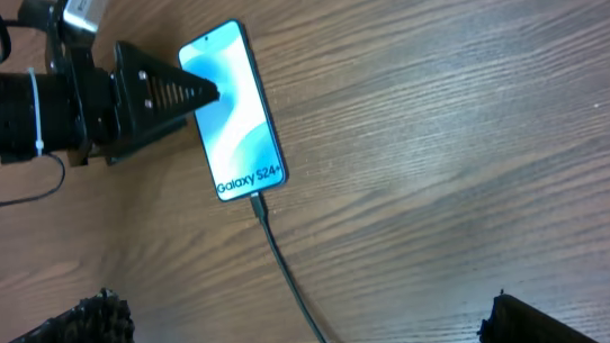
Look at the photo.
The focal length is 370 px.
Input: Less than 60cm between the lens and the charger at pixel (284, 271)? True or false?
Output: True
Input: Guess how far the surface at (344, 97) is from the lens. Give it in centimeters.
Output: 31.2cm
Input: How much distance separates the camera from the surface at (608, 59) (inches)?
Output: 9.6in
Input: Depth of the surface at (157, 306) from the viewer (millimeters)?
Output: 396mm
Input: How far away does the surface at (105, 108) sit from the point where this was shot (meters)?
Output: 0.251m
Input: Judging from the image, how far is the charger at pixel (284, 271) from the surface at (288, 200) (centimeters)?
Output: 6.6cm
